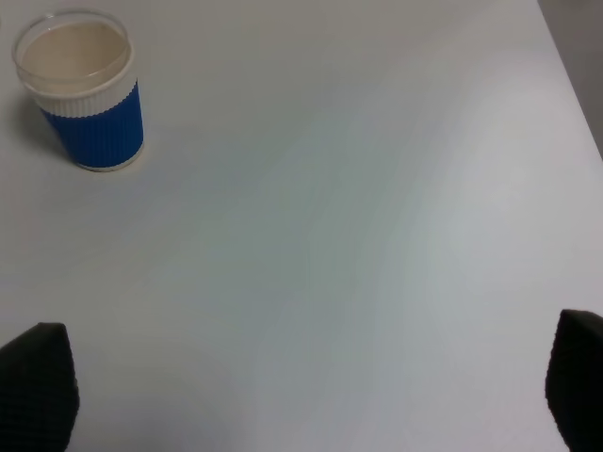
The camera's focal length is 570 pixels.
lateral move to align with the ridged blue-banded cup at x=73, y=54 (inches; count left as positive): 6.1
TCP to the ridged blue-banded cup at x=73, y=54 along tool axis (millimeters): 301
